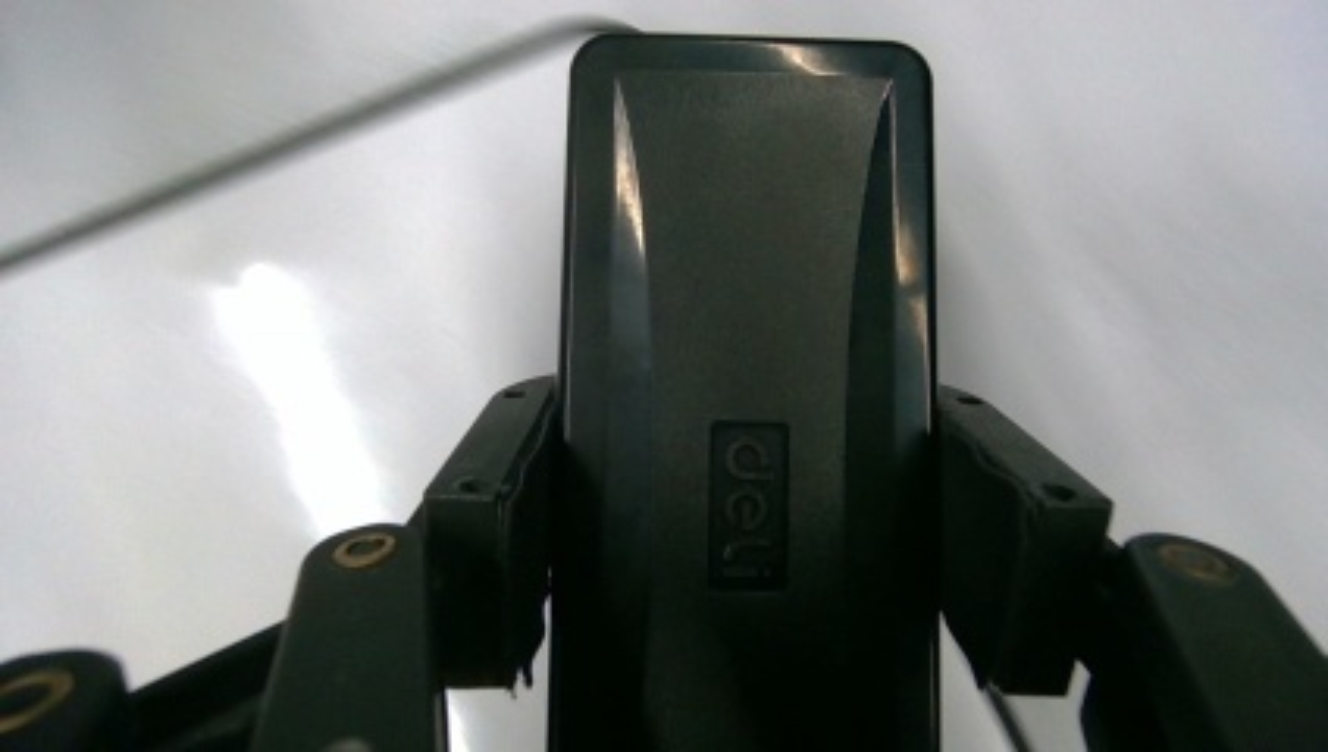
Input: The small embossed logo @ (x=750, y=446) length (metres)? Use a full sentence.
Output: Along its longest axis, the small embossed logo @ (x=750, y=446) measures 0.018 m.
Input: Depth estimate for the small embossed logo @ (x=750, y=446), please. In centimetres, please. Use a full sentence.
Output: The small embossed logo @ (x=750, y=446) lies at roughly 7.5 cm from the camera.
